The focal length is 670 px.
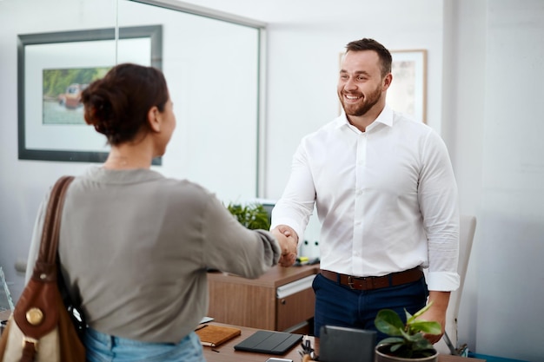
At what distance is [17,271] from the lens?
3.55 meters

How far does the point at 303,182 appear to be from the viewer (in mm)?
2693

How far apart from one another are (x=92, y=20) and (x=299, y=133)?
5.51 feet

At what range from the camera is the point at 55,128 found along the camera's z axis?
352cm

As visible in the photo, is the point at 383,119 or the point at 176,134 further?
the point at 176,134

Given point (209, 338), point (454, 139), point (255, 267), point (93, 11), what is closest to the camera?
point (255, 267)

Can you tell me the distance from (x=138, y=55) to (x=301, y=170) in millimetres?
1558

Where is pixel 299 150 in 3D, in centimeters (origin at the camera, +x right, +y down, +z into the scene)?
(11, -13, 278)

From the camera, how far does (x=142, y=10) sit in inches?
149

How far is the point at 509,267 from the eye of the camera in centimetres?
389

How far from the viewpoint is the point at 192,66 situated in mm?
4254

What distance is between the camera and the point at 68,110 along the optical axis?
138 inches

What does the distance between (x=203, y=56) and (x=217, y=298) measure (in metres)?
1.56

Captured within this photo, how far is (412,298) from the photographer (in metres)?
2.49

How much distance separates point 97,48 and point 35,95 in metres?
0.41

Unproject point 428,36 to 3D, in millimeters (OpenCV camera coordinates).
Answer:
(964, -887, 4117)

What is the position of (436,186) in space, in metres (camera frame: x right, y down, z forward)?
(0.61, 0.02, 2.49)

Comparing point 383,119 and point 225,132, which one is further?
point 225,132

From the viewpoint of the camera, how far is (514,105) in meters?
3.83

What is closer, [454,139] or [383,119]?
[383,119]

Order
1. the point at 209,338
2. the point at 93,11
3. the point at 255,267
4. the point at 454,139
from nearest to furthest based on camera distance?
1. the point at 255,267
2. the point at 209,338
3. the point at 93,11
4. the point at 454,139

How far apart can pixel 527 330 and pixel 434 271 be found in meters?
1.72

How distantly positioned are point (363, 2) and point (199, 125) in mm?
1321
